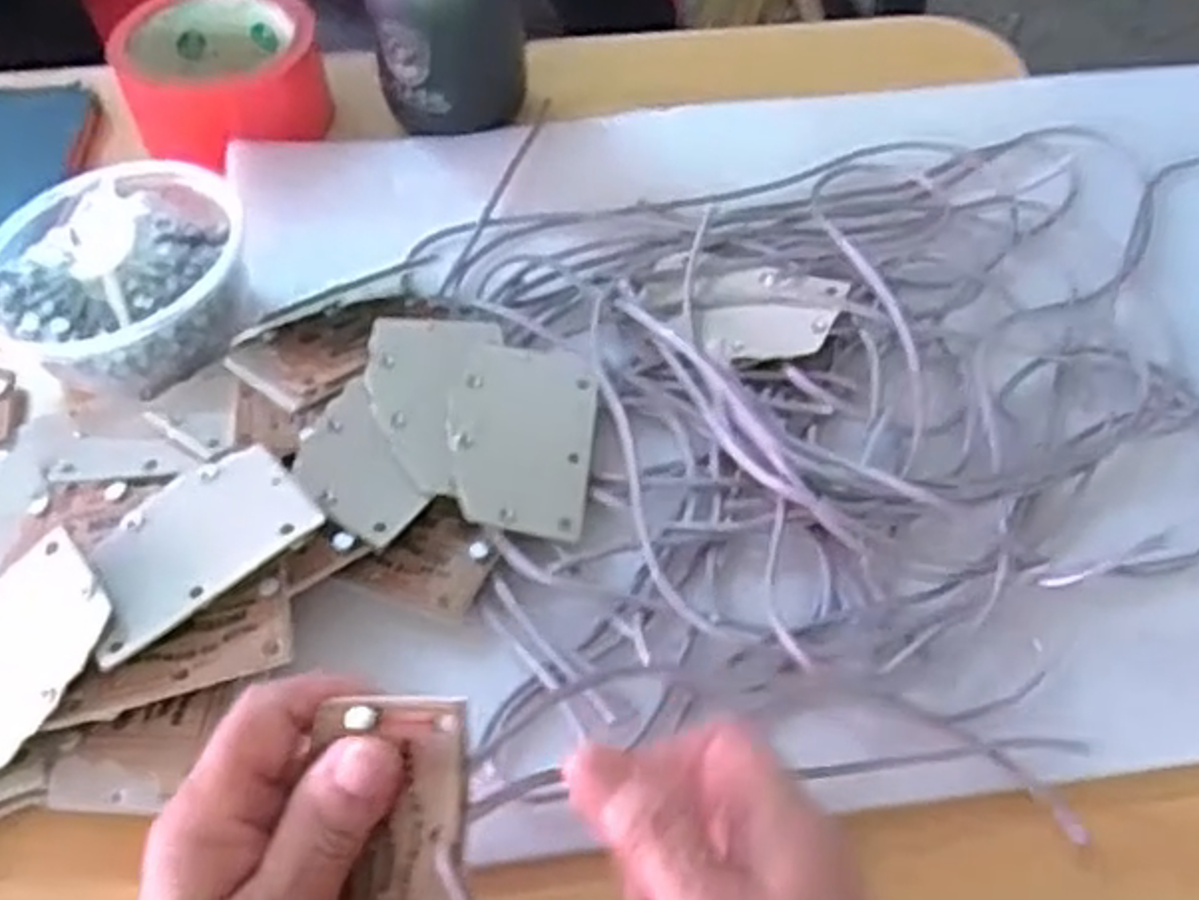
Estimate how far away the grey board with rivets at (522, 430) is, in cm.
46.9
